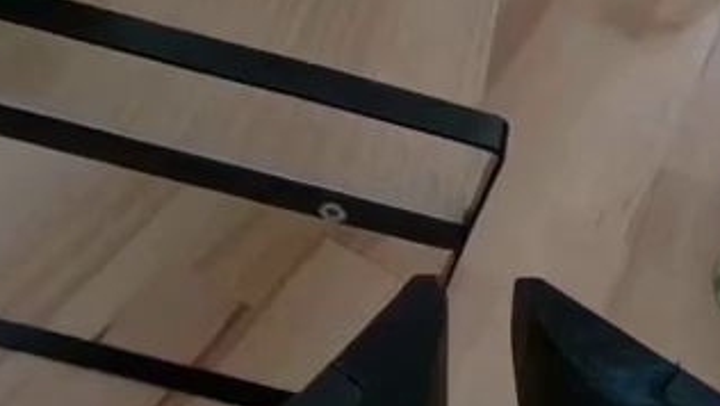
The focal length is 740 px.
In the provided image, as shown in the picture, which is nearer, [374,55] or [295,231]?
[374,55]

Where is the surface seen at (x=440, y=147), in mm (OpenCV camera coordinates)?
(23, -16, 208)

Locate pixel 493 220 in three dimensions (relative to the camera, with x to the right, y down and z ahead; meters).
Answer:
(0.071, 0.009, 0.387)

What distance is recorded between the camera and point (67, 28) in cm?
16.9

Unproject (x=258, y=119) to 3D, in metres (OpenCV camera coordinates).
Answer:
(-0.027, -0.023, 0.205)

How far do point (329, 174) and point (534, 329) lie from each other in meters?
0.113

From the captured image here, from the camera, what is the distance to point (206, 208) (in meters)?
0.367

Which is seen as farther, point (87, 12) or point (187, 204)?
point (187, 204)

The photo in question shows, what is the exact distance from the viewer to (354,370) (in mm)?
75

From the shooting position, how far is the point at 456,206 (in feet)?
0.643

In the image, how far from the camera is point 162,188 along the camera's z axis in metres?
0.371

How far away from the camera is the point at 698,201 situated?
416 millimetres

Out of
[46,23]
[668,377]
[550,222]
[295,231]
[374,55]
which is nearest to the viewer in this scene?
[668,377]

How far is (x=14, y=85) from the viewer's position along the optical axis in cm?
20.0

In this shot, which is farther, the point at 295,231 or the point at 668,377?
the point at 295,231

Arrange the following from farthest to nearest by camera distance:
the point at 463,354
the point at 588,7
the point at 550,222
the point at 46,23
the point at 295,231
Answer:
the point at 588,7 → the point at 550,222 → the point at 295,231 → the point at 463,354 → the point at 46,23

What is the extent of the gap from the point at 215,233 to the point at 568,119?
223mm

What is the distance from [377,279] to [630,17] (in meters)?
0.305

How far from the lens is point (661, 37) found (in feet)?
1.680

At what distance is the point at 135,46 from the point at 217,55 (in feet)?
0.059

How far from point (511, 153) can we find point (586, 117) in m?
0.066

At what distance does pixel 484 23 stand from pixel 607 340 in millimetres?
182

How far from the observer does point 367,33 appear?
23.3cm
